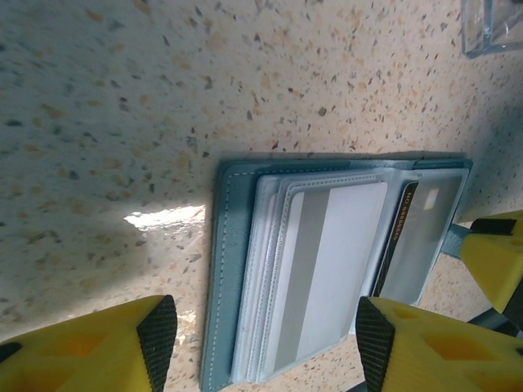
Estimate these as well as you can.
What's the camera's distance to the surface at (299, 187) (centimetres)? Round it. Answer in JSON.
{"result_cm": 11}
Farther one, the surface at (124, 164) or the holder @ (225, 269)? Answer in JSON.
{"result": "holder @ (225, 269)"}
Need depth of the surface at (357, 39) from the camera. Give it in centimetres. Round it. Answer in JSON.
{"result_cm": 11}
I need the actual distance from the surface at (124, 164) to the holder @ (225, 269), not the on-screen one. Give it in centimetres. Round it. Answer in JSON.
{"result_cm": 5}
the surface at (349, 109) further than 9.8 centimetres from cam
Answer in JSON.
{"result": true}
